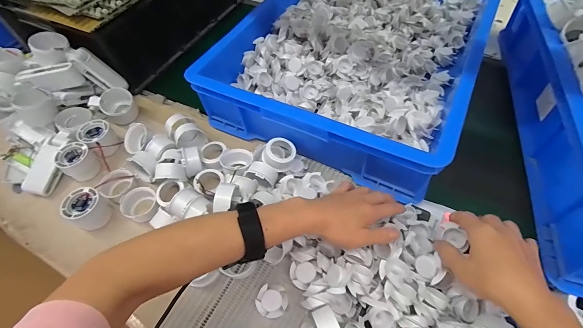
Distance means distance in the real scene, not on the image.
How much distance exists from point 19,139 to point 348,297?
64.7cm

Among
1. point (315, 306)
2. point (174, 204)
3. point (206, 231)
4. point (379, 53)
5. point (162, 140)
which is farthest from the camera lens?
point (379, 53)

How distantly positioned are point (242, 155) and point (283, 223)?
206mm

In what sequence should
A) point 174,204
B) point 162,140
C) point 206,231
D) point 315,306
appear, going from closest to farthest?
point 206,231 → point 315,306 → point 174,204 → point 162,140

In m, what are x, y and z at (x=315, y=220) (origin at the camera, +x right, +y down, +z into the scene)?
(0.027, 0.064, 0.345)

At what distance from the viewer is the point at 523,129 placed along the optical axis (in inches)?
19.80

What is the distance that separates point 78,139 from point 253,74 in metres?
0.327

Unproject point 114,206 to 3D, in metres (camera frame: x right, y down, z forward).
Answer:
(-0.289, 0.070, 0.502)

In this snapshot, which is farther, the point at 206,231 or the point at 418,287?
the point at 418,287

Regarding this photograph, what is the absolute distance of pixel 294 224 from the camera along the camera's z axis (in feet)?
1.095

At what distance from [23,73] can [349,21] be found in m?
0.622

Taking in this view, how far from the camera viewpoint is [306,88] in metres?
0.565

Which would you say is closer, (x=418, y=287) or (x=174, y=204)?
(x=418, y=287)

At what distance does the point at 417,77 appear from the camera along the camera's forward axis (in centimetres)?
58.8

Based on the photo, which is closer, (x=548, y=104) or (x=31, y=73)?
(x=548, y=104)

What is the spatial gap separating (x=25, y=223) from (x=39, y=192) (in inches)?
2.10

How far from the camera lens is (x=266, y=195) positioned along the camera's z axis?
1.549ft

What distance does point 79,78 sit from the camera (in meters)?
0.582

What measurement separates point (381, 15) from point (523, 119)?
1.152 feet

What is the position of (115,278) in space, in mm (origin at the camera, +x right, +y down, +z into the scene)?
(-148, 96, 258)

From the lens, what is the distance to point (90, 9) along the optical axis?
49.2 cm

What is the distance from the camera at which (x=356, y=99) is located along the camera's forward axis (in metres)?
0.515

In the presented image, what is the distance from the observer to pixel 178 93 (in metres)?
0.750
